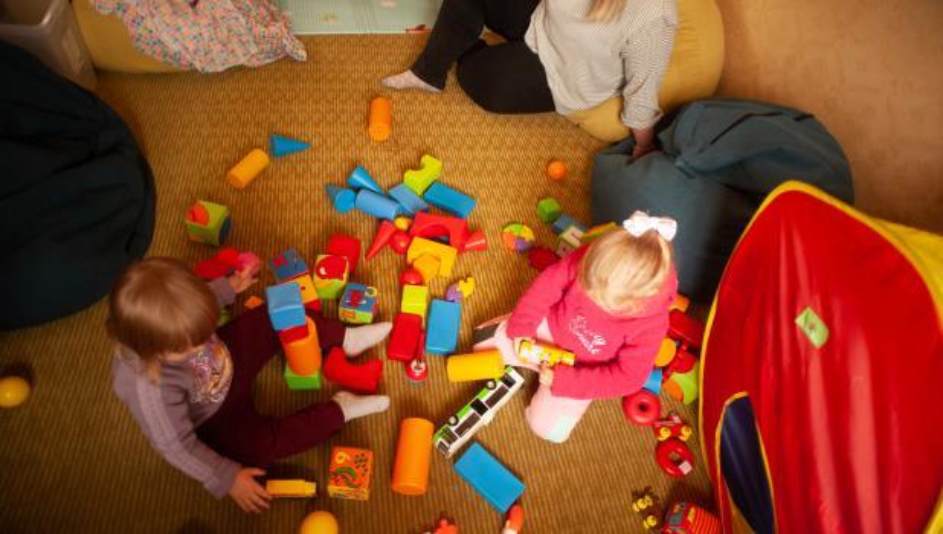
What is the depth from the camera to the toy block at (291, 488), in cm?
104.4
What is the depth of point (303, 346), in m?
1.105
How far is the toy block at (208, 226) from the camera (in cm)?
130.6
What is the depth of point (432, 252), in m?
1.356
